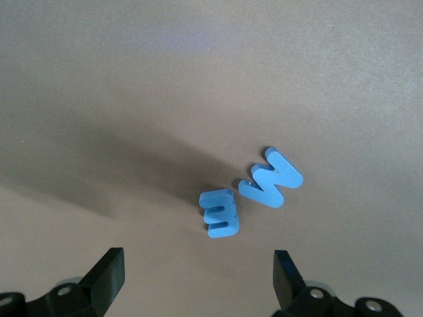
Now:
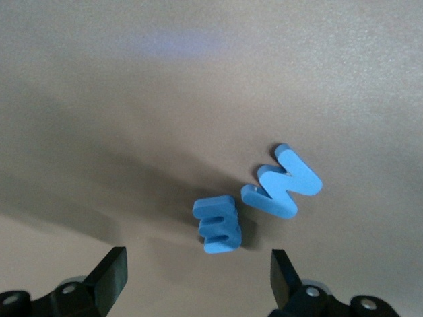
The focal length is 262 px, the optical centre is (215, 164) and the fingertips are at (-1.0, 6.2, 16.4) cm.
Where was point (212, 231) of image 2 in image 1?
[215, 219]
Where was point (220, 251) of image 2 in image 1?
[221, 235]
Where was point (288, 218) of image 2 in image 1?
[277, 207]
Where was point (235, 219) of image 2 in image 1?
[233, 208]
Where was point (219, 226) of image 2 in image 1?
[221, 214]
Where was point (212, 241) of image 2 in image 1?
[215, 227]
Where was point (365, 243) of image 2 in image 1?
[343, 230]
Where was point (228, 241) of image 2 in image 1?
[228, 227]
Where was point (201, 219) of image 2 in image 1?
[205, 208]
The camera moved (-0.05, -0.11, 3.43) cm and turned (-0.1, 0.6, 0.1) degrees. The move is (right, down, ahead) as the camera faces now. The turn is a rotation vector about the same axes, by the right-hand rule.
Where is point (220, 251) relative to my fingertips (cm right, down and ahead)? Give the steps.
Same point in image 1: (221, 235)
Lens distortion: small
Corrected for the turn = (221, 235) rotated by (0.1, -0.6, -0.1) degrees = (218, 234)
Disparity in y = 234 - 251 = -17 px
Pixels from centre = 234 - 164 = 70 px
Depth = (focal length * move down - pixels from centre * move ahead) / disparity = (262 * (-0.11) - 70 * 3.43) / (-17) = (-28.82 - 240.1) / (-17) = -268.92 / (-17) = 15.8 cm
Right of the camera = (x - centre x) * depth / focal length = (220 - 215) * 15.8 / 262 = 0.3 cm
Down from the camera = (y - centre y) * depth / focal length = (251 - 164) * 15.8 / 262 = 5.2 cm
Offset = (right, down, depth) - fingertips = (0.3, 5.2, 15.8) - (-1.0, 6.2, 16.4) = (1.3, -1.0, -0.6) cm
Between the fingers? yes
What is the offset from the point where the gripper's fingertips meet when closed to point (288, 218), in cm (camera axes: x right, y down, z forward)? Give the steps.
Same point in image 1: (277, 207)
Lens distortion: small
Corrected for the turn = (277, 207) rotated by (0.1, -0.6, -0.1) degrees = (274, 206)
Disparity in x = 274 - 288 = -14 px
Pixels from centre = 274 - 215 = 59 px
Depth = (focal length * move right - pixels from centre * move ahead) / disparity = (262 * (-0.05) - 59 * 3.43) / (-14) = (-13.1 - 202.37) / (-14) = -215.47 / (-14) = 15.4 cm
Right of the camera = (x - centre x) * depth / focal length = (288 - 215) * 15.4 / 262 = 4.3 cm
Down from the camera = (y - centre y) * depth / focal length = (218 - 164) * 15.4 / 262 = 3.2 cm
Offset = (right, down, depth) - fingertips = (4.3, 3.2, 15.4) - (-1.0, 6.2, 16.4) = (5.3, -3.0, -1.0) cm
Between the fingers? no
